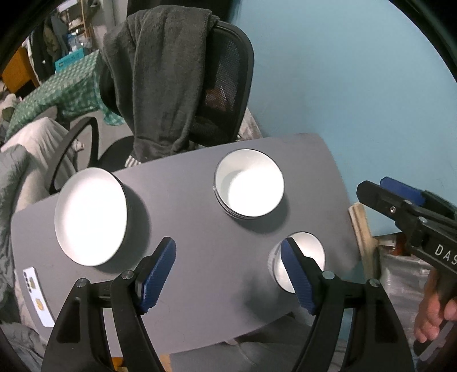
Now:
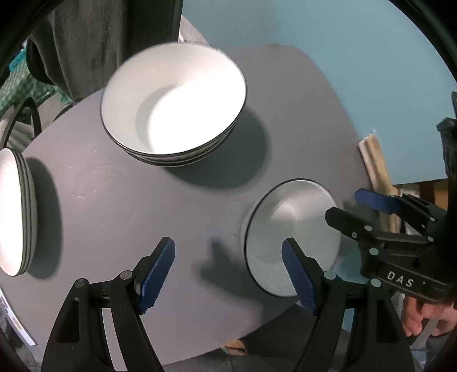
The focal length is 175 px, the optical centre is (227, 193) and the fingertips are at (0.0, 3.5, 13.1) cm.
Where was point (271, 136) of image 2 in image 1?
[290, 203]
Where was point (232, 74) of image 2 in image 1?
[274, 173]
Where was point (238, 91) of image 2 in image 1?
[278, 186]
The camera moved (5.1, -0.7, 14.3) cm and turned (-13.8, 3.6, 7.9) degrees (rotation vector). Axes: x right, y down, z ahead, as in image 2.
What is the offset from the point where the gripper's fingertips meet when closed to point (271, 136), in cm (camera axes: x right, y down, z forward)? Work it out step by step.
In image 1: (290, 203)
Lens distortion: too large to triangulate
Depth by eye ≈ 19.9 cm
Right of the camera ≈ 5.3 cm
Down from the camera ≈ -6.8 cm
From the fingertips = (right, down, depth) - fingertips = (5.3, -6.8, 19.9) - (0.0, 3.5, 13.1) = (5.3, -10.3, 6.8) cm
Would closing now pinch that exact spot? no
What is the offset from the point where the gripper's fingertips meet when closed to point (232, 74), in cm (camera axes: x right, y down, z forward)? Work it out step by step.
In image 1: (274, 173)
Lens distortion: too large to triangulate
Depth by eye ≈ 12.0 cm
Right of the camera ≈ 0.4 cm
Down from the camera ≈ -9.7 cm
From the fingertips = (right, down, depth) - fingertips = (0.4, -9.7, 12.0) - (0.0, 3.5, 13.1) = (0.4, -13.2, -1.1) cm
Would closing now pinch that exact spot? no
